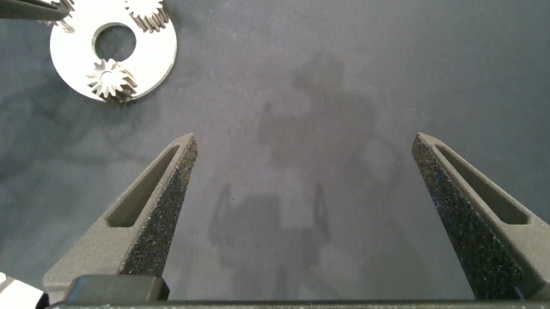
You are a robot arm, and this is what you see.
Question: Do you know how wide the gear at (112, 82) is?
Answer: Approximately 4.6 centimeters.

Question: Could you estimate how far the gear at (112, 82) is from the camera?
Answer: Around 30.0 centimeters.

